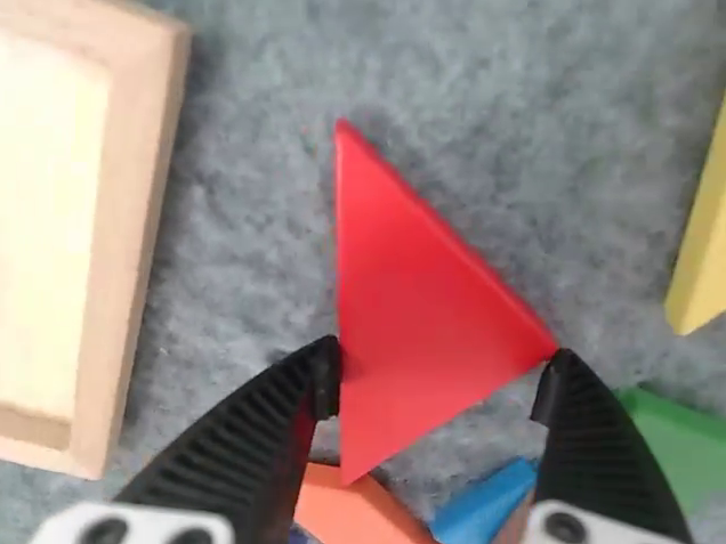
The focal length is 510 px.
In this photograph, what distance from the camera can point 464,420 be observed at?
0.141 metres

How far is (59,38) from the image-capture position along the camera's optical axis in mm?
90

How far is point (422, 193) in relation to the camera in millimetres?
110

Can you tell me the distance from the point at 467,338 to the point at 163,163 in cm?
7.4

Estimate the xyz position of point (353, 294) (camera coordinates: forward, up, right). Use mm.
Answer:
(111, -5, -2)

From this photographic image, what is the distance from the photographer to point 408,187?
0.105m

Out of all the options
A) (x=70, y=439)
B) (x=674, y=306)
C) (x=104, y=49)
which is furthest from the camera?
(x=70, y=439)

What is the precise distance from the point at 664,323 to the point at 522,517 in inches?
2.64

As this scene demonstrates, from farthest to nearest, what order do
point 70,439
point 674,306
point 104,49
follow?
1. point 70,439
2. point 674,306
3. point 104,49

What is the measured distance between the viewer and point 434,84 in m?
0.099

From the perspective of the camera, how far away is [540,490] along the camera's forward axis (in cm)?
8.0

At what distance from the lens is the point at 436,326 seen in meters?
0.114

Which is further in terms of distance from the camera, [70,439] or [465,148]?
[70,439]

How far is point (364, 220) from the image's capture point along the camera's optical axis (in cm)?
10.2

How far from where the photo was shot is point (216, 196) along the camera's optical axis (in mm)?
113

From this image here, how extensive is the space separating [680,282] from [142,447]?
0.488 ft

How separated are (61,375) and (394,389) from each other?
0.286ft

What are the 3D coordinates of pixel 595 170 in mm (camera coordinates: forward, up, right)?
(106, 21, 48)

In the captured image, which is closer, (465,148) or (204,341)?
(465,148)

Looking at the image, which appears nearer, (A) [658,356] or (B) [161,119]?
(B) [161,119]

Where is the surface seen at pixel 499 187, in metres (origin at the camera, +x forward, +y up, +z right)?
(0.109, 0.018, 0.029)

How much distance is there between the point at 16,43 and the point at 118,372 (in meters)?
0.075
